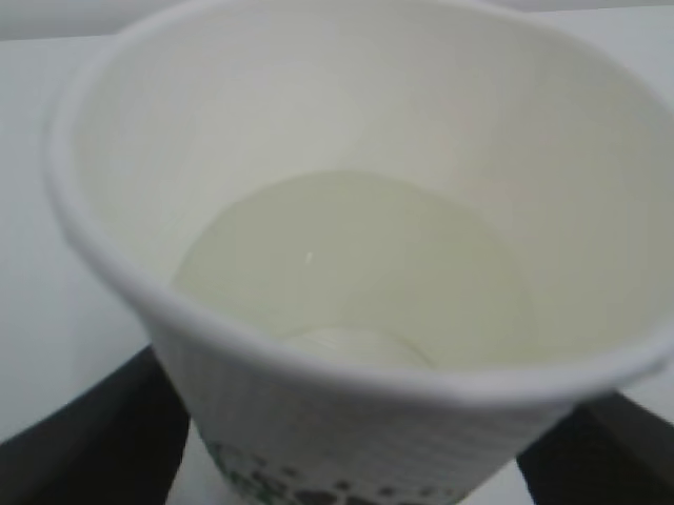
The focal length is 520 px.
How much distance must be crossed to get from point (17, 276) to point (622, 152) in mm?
192

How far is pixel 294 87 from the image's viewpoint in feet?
0.34

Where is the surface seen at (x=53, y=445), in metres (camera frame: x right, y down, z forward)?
(-0.040, 0.029, 0.073)

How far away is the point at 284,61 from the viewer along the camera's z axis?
0.319 ft

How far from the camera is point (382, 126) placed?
11.6 centimetres

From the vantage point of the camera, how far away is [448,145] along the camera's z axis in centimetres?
11.7

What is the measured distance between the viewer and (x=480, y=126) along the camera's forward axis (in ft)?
0.37

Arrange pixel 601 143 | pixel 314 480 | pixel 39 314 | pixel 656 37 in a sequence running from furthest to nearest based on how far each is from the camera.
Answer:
pixel 656 37, pixel 39 314, pixel 601 143, pixel 314 480

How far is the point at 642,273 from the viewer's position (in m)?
0.08

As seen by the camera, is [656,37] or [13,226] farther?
[656,37]

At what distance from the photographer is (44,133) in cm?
24.6

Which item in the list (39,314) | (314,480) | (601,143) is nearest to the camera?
(314,480)

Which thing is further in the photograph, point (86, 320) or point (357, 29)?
point (86, 320)

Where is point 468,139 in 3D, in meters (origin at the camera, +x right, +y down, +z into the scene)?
(0.029, -0.021, 0.114)

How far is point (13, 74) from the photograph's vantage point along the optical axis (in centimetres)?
27.6

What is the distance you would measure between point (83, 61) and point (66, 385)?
0.20 metres

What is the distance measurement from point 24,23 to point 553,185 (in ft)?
1.09

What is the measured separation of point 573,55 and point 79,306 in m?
0.17

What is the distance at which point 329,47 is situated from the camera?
0.10 meters

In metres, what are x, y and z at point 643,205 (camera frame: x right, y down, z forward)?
(0.051, -0.005, 0.086)

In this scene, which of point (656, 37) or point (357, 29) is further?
point (656, 37)

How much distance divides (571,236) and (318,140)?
0.06 meters
